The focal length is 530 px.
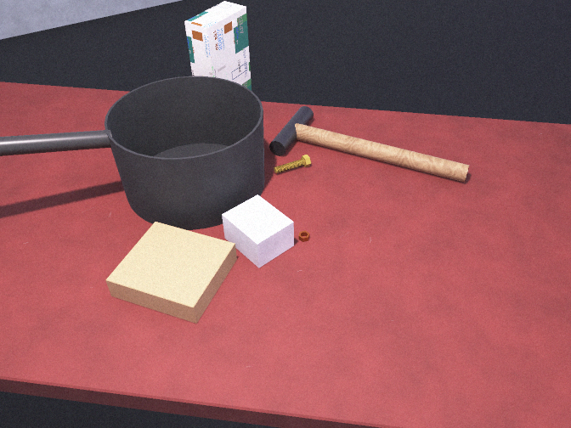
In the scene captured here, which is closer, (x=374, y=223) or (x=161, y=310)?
(x=161, y=310)

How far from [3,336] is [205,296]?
0.705 ft

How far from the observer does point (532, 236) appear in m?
0.677

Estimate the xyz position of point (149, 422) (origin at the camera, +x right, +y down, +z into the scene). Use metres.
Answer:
(-0.362, 0.558, 1.442)

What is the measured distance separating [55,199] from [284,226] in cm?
33.5

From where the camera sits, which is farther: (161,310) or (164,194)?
(164,194)

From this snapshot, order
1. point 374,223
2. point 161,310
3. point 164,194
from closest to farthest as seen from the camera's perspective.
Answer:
point 161,310 → point 164,194 → point 374,223

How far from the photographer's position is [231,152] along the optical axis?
639 mm

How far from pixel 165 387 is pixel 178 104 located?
0.421 m

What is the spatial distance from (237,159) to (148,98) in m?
0.196

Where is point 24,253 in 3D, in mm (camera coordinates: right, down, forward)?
(-321, 49, 670)

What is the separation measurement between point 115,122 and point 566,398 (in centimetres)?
61.6

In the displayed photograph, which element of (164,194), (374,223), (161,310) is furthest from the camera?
(374,223)

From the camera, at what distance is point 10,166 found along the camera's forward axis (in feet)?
2.638

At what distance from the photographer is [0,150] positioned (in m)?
0.614

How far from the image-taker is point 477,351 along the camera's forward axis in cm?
55.2

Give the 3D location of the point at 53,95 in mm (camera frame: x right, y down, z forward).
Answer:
(-409, -209, 957)

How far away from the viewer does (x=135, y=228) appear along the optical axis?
701 millimetres

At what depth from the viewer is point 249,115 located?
2.486 feet

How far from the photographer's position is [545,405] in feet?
1.659

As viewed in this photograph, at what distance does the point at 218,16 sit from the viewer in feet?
2.550

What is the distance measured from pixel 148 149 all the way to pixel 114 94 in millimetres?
221
